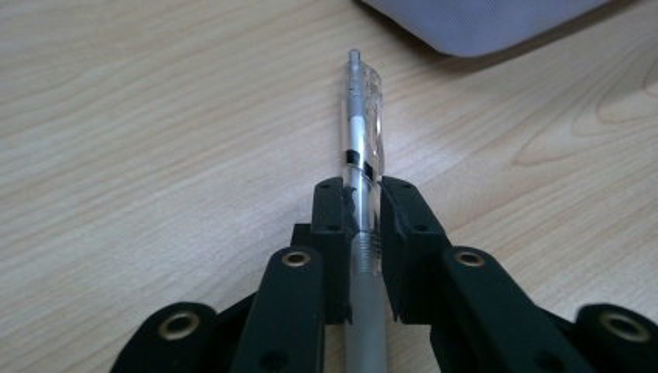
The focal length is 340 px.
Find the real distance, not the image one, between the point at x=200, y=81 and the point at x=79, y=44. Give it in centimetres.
6.7
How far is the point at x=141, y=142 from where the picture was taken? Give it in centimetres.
13.3
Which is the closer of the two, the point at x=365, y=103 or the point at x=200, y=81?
point at x=365, y=103
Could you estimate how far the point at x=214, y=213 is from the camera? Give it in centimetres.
11.9
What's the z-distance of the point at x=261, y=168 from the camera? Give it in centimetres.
12.7
